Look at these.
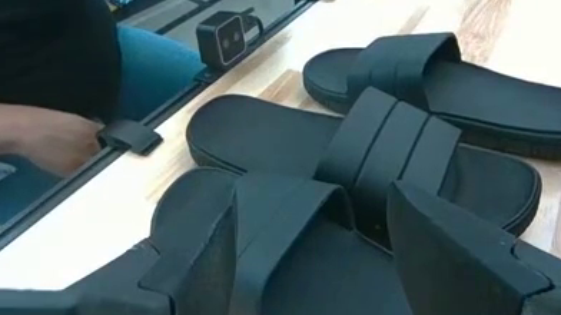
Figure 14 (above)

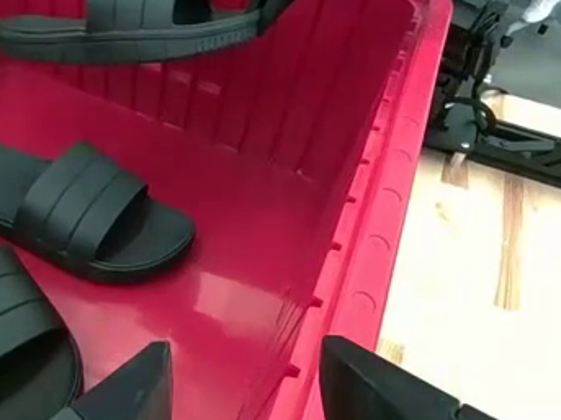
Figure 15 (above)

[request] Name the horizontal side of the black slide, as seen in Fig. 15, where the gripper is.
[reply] right
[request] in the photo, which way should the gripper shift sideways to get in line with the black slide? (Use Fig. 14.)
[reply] right
